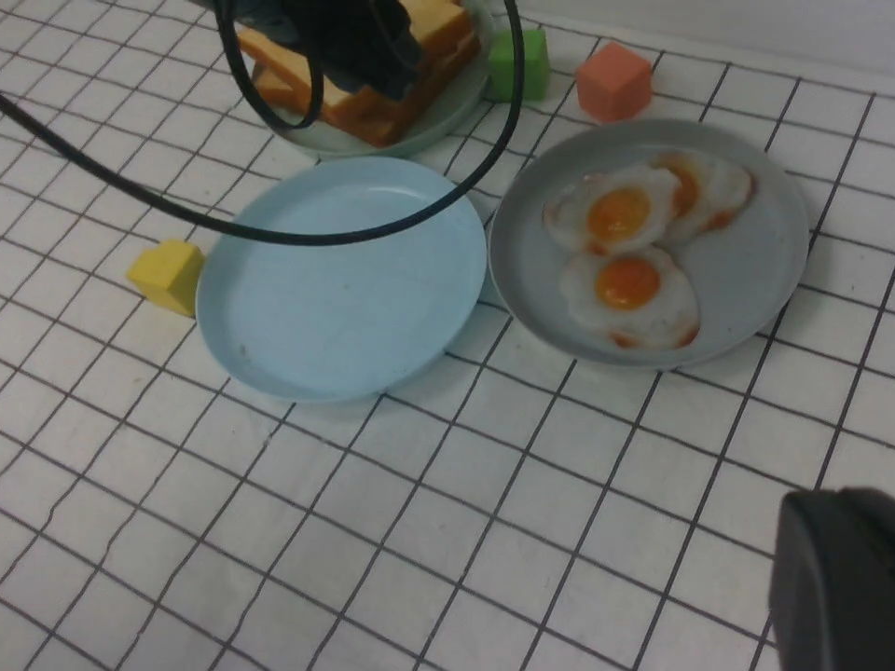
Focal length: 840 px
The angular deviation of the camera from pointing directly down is 34 deg.
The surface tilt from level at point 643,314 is 1 deg.
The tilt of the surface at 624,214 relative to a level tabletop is 20 deg.
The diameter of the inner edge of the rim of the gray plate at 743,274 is 7 inches.
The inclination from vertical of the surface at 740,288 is 89 deg.
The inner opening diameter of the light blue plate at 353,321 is 7 inches.
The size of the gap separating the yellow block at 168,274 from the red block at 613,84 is 11 inches.
